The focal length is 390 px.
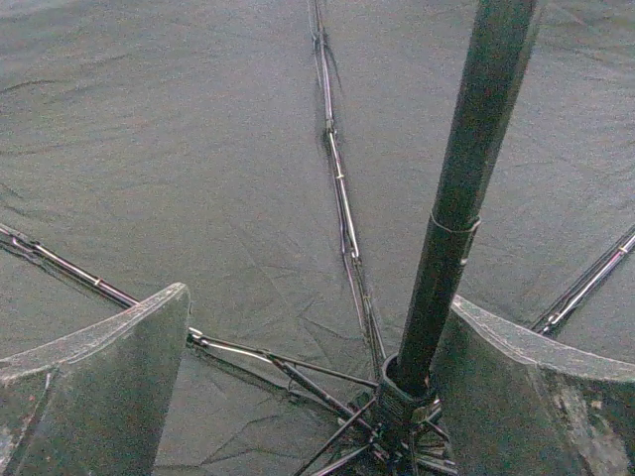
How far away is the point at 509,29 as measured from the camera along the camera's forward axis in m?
0.062

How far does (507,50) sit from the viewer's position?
63 mm

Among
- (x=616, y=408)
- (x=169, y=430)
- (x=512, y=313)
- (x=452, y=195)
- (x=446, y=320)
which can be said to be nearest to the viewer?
(x=616, y=408)

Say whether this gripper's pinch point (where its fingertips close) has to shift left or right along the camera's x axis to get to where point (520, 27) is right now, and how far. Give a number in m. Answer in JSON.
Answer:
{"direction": "right", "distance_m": 0.038}

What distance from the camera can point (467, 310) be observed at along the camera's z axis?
0.109 m

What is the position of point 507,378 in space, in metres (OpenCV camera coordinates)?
(0.039, 0.029, 0.081)

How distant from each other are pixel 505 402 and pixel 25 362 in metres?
0.100

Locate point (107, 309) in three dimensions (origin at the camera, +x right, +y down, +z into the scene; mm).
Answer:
(-126, 41, 229)

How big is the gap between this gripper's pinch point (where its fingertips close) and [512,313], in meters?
0.158

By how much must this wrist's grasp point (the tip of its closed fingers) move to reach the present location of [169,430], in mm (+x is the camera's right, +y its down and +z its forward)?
(-72, 79, 50)

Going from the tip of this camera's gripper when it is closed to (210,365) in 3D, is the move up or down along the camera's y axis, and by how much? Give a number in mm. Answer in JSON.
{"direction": "down", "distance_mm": 51}

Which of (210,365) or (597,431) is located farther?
(210,365)

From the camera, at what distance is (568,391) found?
0.199 ft

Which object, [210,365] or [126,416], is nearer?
[126,416]

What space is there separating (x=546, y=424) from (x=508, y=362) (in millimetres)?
14

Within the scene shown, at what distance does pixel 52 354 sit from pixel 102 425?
21mm

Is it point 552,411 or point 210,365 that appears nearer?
point 552,411

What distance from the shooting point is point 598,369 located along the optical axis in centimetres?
6.5

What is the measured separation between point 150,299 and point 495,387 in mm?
103

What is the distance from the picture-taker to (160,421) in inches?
4.81

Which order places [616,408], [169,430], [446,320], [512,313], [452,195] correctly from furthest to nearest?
[512,313] → [169,430] → [446,320] → [452,195] → [616,408]

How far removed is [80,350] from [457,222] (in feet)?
0.289

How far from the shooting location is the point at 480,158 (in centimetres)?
7.5

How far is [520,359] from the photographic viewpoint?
0.075 m

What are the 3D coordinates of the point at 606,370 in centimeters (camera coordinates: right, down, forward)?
(4.7, 2.2, 6.4)

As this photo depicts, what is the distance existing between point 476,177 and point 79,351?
0.304ft

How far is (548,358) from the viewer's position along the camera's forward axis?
7.5 cm
